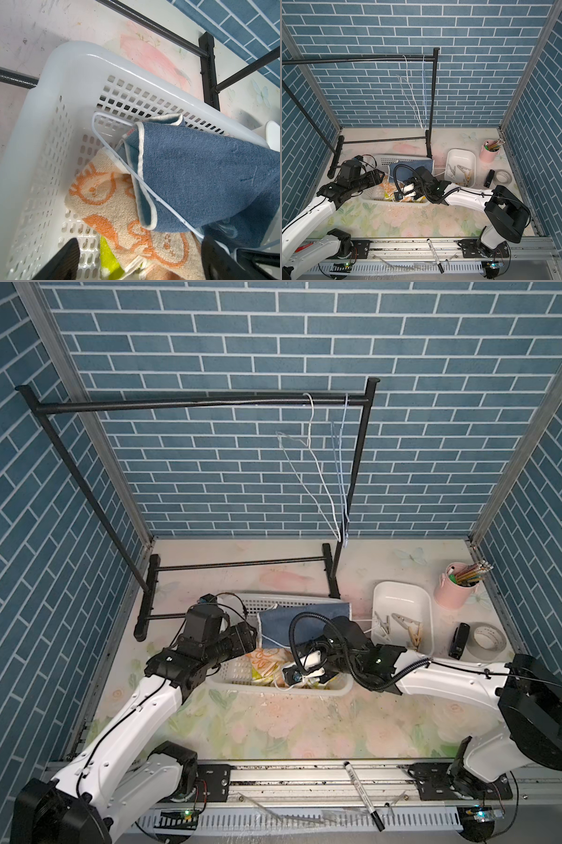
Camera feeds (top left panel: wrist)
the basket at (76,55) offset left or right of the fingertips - 0.054 metres left
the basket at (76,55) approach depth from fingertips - 0.089 metres
